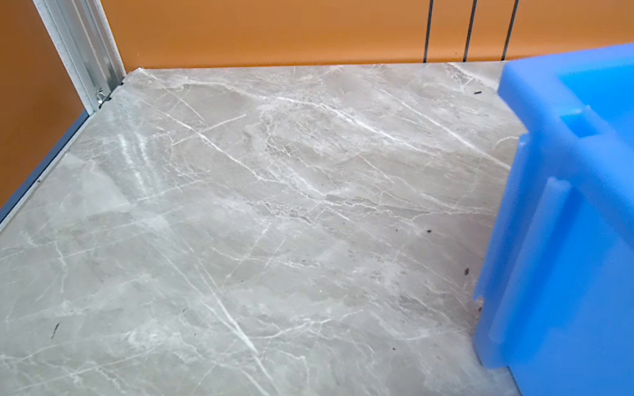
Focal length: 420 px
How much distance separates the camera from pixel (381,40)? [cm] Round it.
44 cm
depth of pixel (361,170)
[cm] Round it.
30 cm
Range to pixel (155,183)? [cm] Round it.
30 cm
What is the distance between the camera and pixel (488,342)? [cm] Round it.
17 cm
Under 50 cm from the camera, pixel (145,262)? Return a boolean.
true
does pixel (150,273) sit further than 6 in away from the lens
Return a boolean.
true
